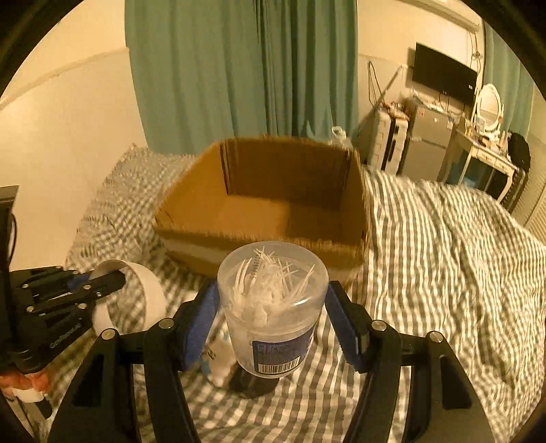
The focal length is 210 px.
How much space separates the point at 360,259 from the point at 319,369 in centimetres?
16.0

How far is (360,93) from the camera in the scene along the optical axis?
4.940ft

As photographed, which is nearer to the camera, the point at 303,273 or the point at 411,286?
the point at 303,273

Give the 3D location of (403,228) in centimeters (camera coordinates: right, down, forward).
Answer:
(28.4, -0.8, 37.9)

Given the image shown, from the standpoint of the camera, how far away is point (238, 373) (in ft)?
0.749

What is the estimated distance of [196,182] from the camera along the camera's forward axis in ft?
1.125

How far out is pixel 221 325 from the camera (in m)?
0.283

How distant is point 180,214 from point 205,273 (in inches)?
4.08

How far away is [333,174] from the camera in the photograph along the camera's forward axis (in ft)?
1.253

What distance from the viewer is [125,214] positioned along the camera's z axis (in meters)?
0.462

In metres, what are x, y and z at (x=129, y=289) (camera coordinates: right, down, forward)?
(-0.268, 0.110, 0.325)

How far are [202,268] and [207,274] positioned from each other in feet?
0.054

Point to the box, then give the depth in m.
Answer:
(266, 204), 0.454 m

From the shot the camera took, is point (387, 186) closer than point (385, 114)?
Yes

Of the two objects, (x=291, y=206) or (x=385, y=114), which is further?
(x=385, y=114)

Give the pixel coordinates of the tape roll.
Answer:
[147,293]

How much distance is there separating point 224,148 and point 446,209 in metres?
0.576

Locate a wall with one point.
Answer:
(68,136)

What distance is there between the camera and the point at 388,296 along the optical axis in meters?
0.297

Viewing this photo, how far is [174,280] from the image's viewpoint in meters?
0.346
